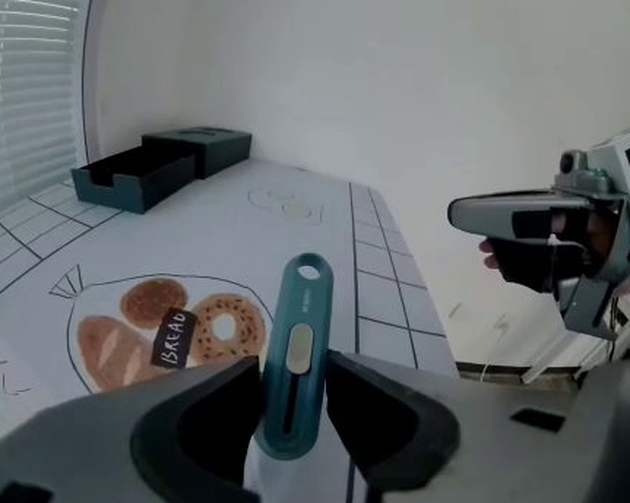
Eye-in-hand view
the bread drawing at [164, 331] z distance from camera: 123 millimetres
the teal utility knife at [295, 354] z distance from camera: 94 millimetres
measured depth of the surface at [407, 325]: 190 millimetres
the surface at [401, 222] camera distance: 608 millimetres
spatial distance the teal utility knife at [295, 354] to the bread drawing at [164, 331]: 97 millimetres
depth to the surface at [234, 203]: 303 millimetres
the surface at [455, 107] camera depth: 448 millimetres
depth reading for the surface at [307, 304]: 103 millimetres
